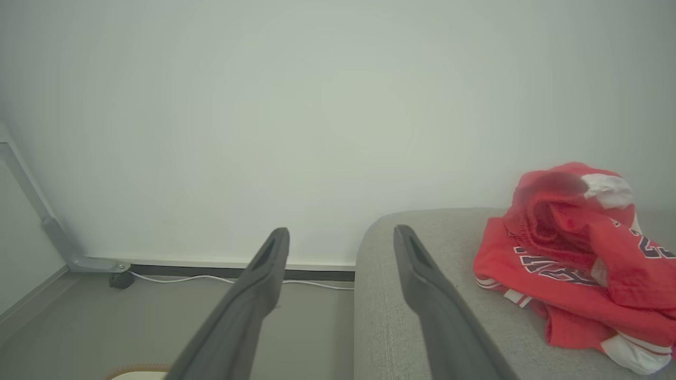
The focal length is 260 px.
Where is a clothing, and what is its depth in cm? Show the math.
Pixel: (575, 259)
Endpoints: (562, 347), (619, 175)
Apparent span = √((619 − 562)² + (347 − 175)²) = 181 px
Real span ≈ 17.4 cm
Distance from the camera = focal length × real span / apparent span = 260 × 17.4 / 181 = 25.0 cm
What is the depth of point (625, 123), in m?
0.541
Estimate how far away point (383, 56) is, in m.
0.526
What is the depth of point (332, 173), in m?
0.669
